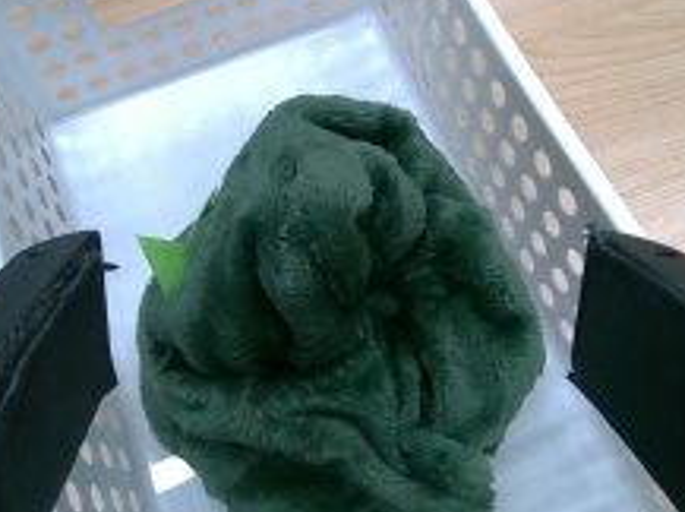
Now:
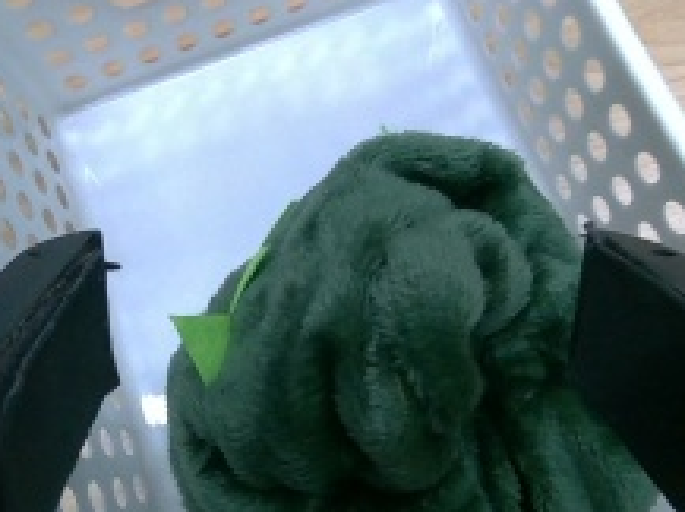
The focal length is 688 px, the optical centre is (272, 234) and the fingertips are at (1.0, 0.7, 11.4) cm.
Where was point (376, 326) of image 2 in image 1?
[288, 214]
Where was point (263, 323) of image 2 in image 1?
[207, 229]
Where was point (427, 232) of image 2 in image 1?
[328, 150]
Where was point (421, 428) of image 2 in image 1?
[321, 286]
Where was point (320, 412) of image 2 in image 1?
[247, 284]
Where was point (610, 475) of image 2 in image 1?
[492, 359]
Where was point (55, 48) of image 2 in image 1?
[50, 62]
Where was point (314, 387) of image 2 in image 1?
[242, 264]
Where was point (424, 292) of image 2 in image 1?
[321, 182]
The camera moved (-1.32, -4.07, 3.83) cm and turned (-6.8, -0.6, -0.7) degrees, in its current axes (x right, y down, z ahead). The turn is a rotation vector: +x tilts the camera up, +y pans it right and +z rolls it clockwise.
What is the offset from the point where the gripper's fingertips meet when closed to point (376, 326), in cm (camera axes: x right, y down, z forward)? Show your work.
Match in image 1: (288, 214)
Lens distortion: small
Corrected for the turn = (288, 214) rotated by (6.8, 0.6, 0.7) degrees = (296, 132)
Shift in y = 132 - 326 = -194 px
Pixels from centre = 132 - 234 = -102 px
Depth = (focal length · move down - pixels from centre · move ahead) / shift = (688 · (-4.07) - (-102) · 3.83) / (-194) = (-2800.16 - (-390.66)) / (-194) = -2409.5 / (-194) = 12.4 cm
Right of the camera = (x - centre x) · depth / focal length = (376 - 272) · 12.4 / 688 = 1.9 cm
Down from the camera = (y - centre y) · depth / focal length = (326 - 234) · 12.4 / 688 = 1.7 cm
Offset = (right, down, depth) - fingertips = (1.9, 1.7, 12.4) - (1.0, 0.7, 11.4) = (0.9, 1.0, 1.0) cm
Would closing now pinch that exact spot? maybe
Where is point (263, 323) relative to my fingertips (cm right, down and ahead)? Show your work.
Match in image 1: (207, 229)
Lens distortion: small
Corrected for the turn = (207, 229) rotated by (6.8, 0.6, 0.7) degrees = (214, 146)
Shift in y = 146 - 323 = -177 px
Pixels from centre = 146 - 234 = -88 px
Depth = (focal length · move down - pixels from centre · move ahead) / shift = (688 · (-4.07) - (-88) · 3.83) / (-177) = (-2800.16 - (-337.04)) / (-177) = -2463.12 / (-177) = 13.9 cm
Right of the camera = (x - centre x) · depth / focal length = (263 - 272) · 13.9 / 688 = -0.2 cm
Down from the camera = (y - centre y) · depth / focal length = (323 - 234) · 13.9 / 688 = 1.8 cm
Offset = (right, down, depth) - fingertips = (-0.2, 1.8, 13.9) - (1.0, 0.7, 11.4) = (-1.2, 1.1, 2.5) cm
Would closing now pinch that exact spot? no
